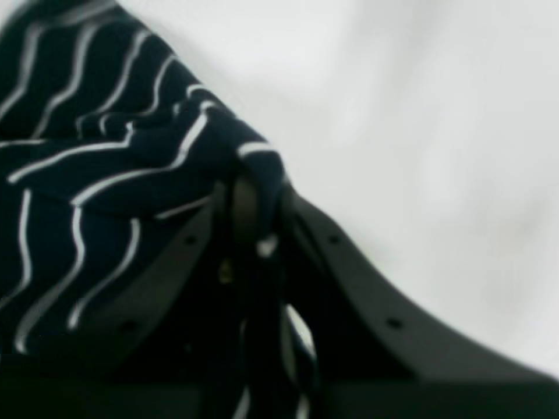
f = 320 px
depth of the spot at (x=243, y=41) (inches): 6.8
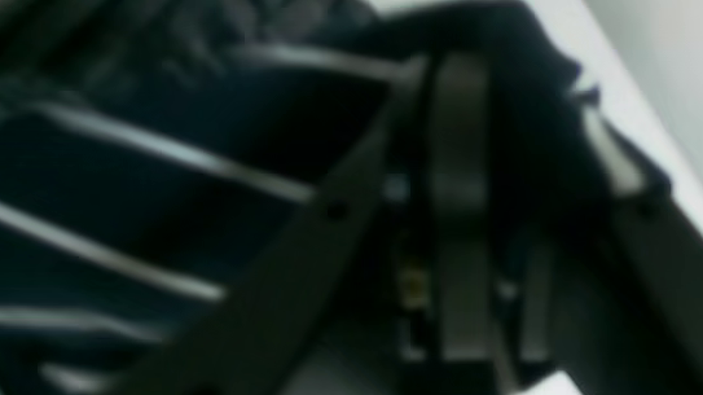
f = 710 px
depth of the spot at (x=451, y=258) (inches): 3.8
